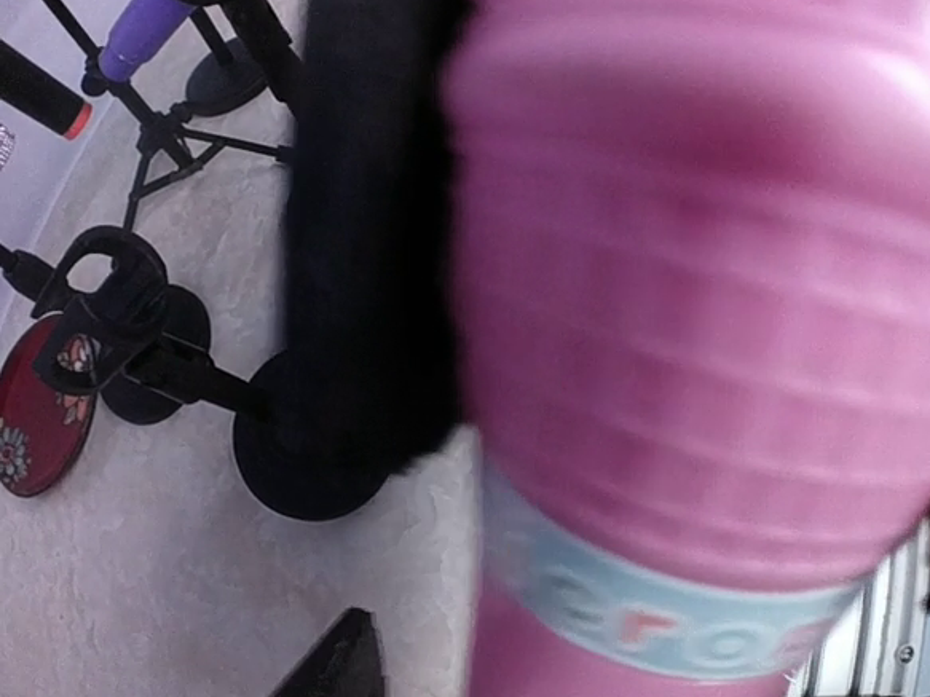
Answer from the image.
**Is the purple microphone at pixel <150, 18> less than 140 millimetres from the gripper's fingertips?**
No

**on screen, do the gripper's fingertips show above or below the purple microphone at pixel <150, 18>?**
Below

